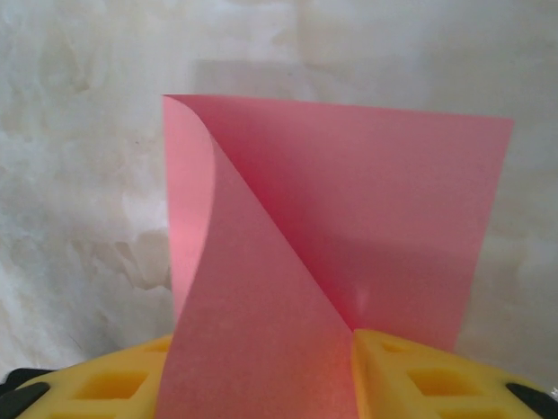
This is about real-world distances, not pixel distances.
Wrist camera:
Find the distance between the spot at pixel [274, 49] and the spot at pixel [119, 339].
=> around 0.147 m
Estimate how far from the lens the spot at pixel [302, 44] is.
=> around 0.091 m
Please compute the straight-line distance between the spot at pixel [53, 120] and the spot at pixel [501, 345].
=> around 0.184 m
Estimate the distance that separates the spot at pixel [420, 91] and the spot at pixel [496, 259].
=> around 0.042 m
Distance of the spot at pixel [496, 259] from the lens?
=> around 0.079 m
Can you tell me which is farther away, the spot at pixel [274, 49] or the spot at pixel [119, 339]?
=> the spot at pixel [119, 339]
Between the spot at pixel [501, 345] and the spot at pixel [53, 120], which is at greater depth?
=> the spot at pixel [53, 120]
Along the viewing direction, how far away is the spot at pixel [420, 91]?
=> around 0.080 m
